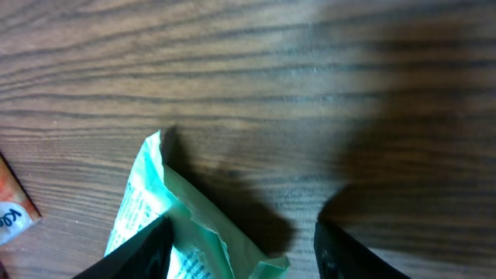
[request] To tap the small red packet at pixel column 19, row 215 on the edge farthest from the gripper, which edge should the gripper aim for, left or right as seen by the camera?
[reply] left
[request] Would the green packet at pixel column 215, row 253 need a longer hook than the small red packet at pixel column 19, row 215 to pull it in to the camera?
[reply] no
[request] With two side-by-side cameras at this spot, which would have the smaller pixel offset between views: the small red packet at pixel column 19, row 215 or the green packet at pixel column 215, row 253?
[reply] the small red packet
[request] Numbering them 1 and 2 from the right in this photo, which gets number 1, the small red packet at pixel column 19, row 215 or the green packet at pixel column 215, row 253?
[reply] the green packet
